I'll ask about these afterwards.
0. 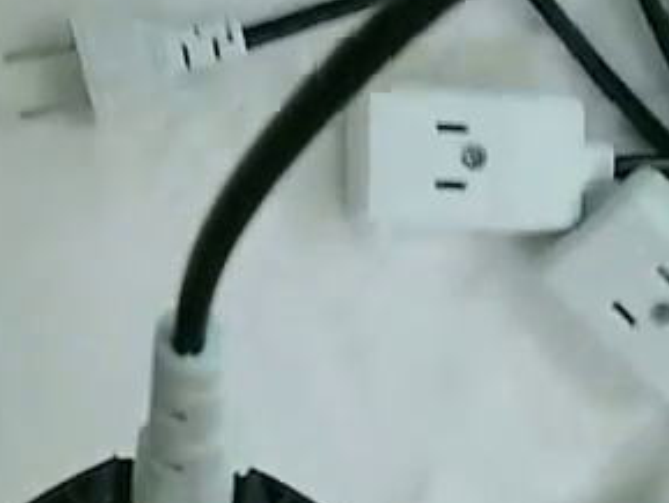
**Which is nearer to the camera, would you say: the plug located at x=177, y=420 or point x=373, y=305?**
Comparing the plug located at x=177, y=420 with point x=373, y=305, the nearer to the camera is the plug located at x=177, y=420.

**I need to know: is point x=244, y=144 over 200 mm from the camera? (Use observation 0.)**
yes

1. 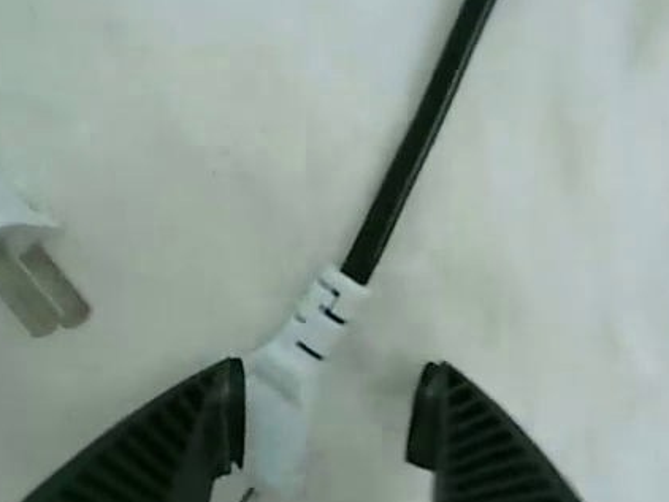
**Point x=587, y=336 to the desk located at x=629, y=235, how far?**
Measured in 3D, the distance from point x=587, y=336 to the desk located at x=629, y=235 is 18 mm.

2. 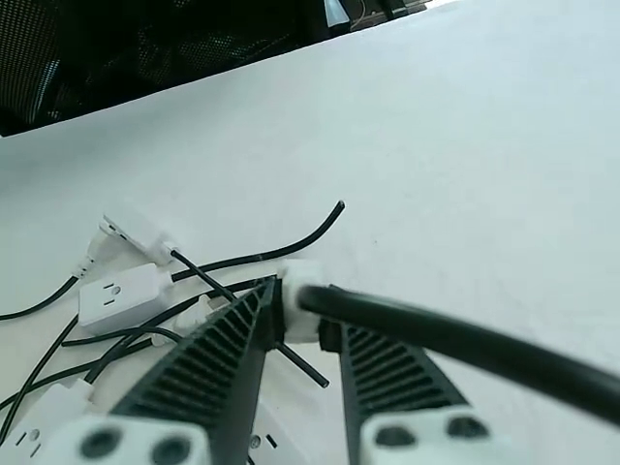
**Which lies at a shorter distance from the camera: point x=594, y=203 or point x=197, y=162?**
Out of point x=594, y=203 and point x=197, y=162, closest to the camera is point x=594, y=203.

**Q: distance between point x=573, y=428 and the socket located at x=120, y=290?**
distance from point x=573, y=428 to the socket located at x=120, y=290 is roughly 246 mm

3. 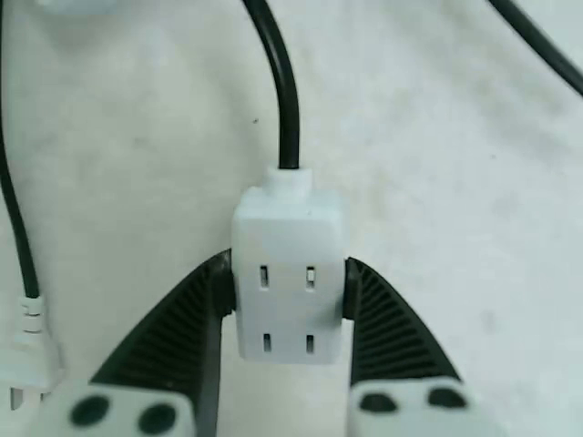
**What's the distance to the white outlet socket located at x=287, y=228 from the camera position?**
The range from the camera to the white outlet socket located at x=287, y=228 is 113 mm.

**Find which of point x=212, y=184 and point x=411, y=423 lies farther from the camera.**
Of the two, point x=212, y=184 and point x=411, y=423, the farther is point x=212, y=184.

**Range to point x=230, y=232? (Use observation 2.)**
The camera sees point x=230, y=232 at a depth of 297 mm.

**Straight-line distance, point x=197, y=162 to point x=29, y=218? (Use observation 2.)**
In the real scene, point x=197, y=162 and point x=29, y=218 are separated by 141 mm, point to point.

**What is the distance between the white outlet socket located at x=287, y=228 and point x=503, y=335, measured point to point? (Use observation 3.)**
Between the white outlet socket located at x=287, y=228 and point x=503, y=335, the distance is 93 mm.

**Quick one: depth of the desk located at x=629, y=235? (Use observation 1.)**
The estimated depth of the desk located at x=629, y=235 from the camera is 114 mm.

